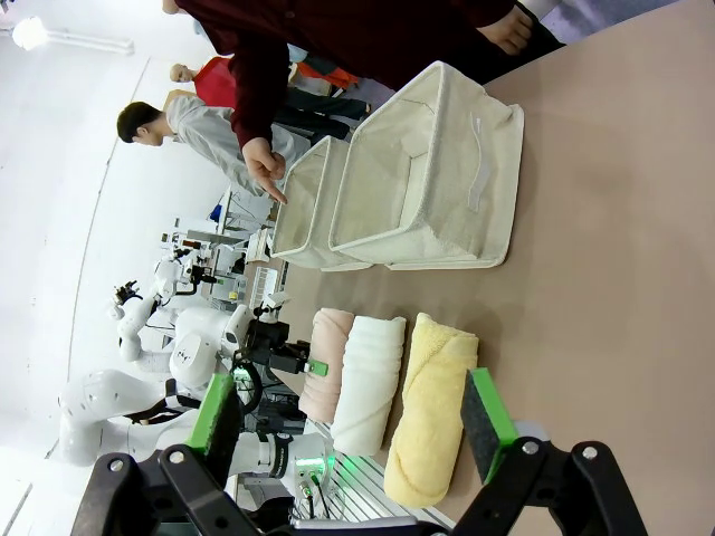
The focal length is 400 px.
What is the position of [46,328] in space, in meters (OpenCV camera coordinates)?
(-4.093, 0.695, 4.172)

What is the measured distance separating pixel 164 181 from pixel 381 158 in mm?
4875

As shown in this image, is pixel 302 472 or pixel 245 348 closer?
pixel 245 348

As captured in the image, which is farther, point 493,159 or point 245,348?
point 245,348

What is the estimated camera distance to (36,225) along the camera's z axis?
403.2cm

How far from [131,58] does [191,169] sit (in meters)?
1.850

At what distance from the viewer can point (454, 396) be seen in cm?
42.5

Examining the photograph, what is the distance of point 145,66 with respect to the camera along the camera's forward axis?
4.388m

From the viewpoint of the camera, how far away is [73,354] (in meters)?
4.339

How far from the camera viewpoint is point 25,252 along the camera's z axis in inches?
157.11

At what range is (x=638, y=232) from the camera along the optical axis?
0.999ft

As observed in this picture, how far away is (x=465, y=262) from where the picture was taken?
1.612 ft

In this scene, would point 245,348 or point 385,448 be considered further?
point 245,348

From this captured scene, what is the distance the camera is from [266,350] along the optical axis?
74.7 centimetres

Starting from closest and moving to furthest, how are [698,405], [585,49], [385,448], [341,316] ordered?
1. [698,405]
2. [585,49]
3. [385,448]
4. [341,316]

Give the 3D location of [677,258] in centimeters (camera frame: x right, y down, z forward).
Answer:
(26.6, -1.5, 26.4)

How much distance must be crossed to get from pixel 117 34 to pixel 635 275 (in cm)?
581.3

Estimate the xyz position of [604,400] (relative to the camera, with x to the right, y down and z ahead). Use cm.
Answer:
(21.8, 11.0, 30.1)

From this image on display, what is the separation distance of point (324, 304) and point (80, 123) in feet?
17.047

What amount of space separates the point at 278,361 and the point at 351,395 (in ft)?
0.742

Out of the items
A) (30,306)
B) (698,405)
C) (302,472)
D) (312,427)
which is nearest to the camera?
(698,405)

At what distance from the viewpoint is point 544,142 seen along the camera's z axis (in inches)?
16.93

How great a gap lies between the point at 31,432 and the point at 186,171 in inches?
159.59
